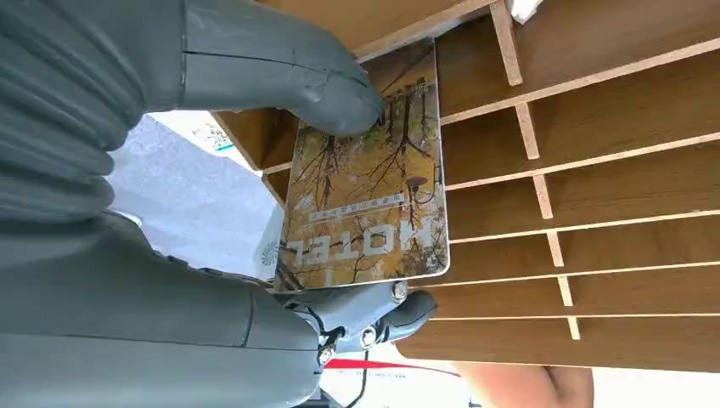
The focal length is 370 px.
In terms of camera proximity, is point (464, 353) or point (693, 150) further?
point (464, 353)

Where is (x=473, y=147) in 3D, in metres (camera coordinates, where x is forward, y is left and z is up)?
(0.137, -0.042, 0.022)

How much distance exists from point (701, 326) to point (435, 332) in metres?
0.13

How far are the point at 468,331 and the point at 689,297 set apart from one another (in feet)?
0.36

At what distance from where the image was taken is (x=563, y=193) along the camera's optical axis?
5.32 inches

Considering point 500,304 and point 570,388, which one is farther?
point 570,388

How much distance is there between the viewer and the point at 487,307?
201 millimetres

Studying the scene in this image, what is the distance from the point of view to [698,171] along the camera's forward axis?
11.6 cm

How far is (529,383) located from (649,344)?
41.1 cm

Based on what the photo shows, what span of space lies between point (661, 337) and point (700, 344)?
0.01 meters

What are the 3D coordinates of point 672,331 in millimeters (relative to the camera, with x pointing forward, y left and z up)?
(177, -152, -61)

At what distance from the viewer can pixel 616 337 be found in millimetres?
188

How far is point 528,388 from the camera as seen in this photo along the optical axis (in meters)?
0.53

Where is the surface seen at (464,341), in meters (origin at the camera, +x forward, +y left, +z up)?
(0.228, -0.065, -0.084)

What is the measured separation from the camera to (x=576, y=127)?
0.387 ft

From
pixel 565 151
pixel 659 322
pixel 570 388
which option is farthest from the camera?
pixel 570 388

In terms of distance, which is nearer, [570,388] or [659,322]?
[659,322]

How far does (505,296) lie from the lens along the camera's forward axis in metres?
0.20

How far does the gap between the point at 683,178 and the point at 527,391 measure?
0.51 meters

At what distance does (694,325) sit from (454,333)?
0.389ft

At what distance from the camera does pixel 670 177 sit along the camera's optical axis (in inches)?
4.68

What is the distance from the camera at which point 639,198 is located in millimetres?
121

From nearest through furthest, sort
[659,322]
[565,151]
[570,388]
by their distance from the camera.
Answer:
[565,151] → [659,322] → [570,388]
